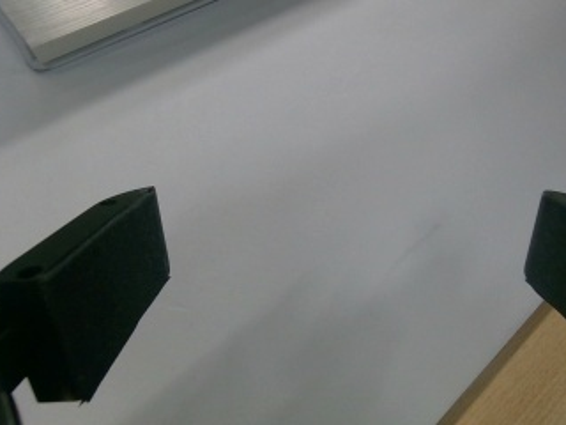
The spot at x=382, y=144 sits 7 inches from the camera.
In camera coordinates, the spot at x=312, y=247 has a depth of 6 inches.
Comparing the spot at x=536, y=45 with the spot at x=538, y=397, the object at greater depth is the spot at x=536, y=45.
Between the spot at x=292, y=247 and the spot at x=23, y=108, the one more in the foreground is the spot at x=292, y=247.
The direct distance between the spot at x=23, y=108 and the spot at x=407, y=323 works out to 8 inches.
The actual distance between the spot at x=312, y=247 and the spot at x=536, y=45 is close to 7 inches.
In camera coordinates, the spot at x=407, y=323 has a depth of 5 inches.
